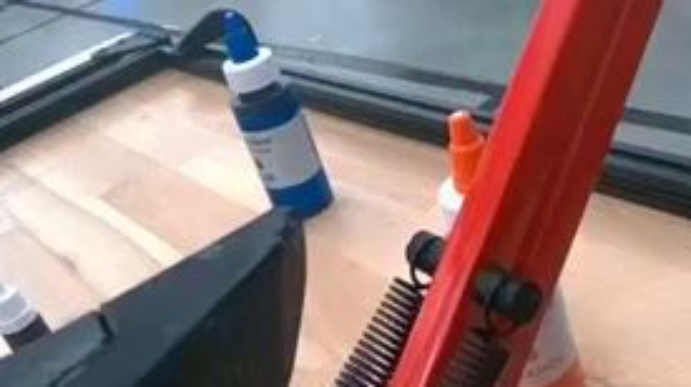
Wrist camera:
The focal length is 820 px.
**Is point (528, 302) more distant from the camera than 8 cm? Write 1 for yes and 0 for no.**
1

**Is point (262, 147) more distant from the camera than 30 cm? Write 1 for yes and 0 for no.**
1

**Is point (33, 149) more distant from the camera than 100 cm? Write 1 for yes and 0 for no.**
0

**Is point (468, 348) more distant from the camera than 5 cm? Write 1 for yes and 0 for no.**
1

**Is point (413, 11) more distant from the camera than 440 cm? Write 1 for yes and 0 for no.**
0

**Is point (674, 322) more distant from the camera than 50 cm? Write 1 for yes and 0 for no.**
0

